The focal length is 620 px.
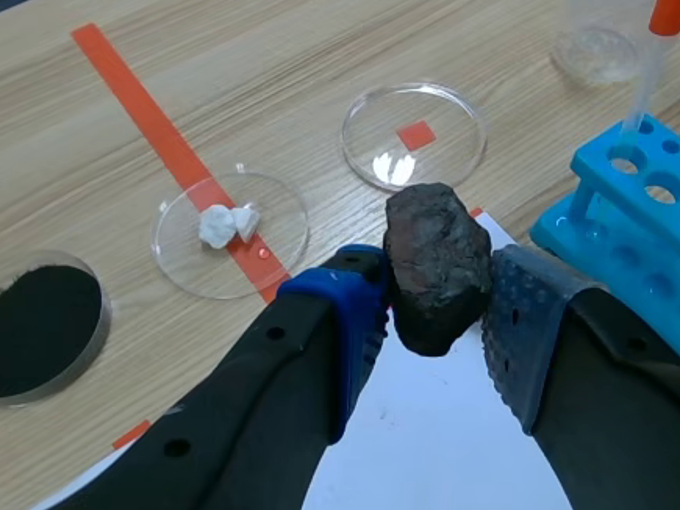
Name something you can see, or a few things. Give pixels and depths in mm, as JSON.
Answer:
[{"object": "lifted mineral", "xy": [436, 265], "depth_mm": 140}]

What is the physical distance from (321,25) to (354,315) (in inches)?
15.19

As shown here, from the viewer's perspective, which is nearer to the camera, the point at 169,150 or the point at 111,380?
the point at 111,380

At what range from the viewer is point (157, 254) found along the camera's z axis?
0.36m

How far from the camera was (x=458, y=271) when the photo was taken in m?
0.14

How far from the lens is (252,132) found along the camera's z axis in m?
0.41

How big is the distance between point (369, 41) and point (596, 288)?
0.37m

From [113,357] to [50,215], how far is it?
11.2cm

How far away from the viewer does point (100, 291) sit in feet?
1.12

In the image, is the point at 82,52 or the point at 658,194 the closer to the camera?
the point at 658,194

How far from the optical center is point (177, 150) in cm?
40.4

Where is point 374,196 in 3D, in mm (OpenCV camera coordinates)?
(21, -35, 372)

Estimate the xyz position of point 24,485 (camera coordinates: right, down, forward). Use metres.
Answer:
(-0.149, 0.110, 0.294)

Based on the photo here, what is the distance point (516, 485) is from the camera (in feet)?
0.90

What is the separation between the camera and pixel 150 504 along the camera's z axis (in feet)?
0.23

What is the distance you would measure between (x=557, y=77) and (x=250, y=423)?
0.40 m

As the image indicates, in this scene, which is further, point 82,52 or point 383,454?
point 82,52

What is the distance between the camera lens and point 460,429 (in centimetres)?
29.0
